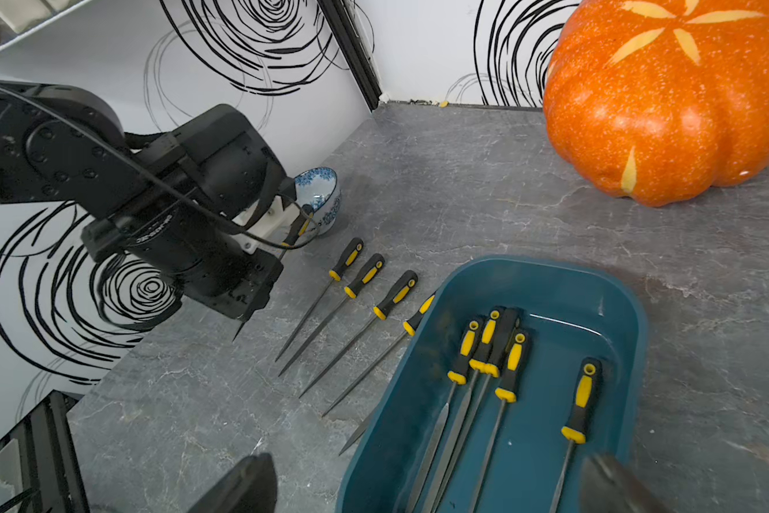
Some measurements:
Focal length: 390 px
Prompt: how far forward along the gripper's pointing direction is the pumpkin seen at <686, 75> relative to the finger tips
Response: approx. 27.6 centimetres

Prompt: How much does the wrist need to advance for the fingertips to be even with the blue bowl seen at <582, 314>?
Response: approx. 21.7 centimetres

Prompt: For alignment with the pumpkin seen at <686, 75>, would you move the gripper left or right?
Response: right

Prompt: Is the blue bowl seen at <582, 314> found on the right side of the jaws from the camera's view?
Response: yes

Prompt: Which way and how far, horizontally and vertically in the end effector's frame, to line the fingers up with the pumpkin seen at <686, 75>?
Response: right by 20.6 centimetres; up by 6.7 centimetres

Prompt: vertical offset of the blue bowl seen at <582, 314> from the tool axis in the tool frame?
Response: down by 10.8 centimetres

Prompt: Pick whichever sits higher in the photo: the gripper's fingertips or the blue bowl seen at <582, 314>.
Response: the blue bowl seen at <582, 314>

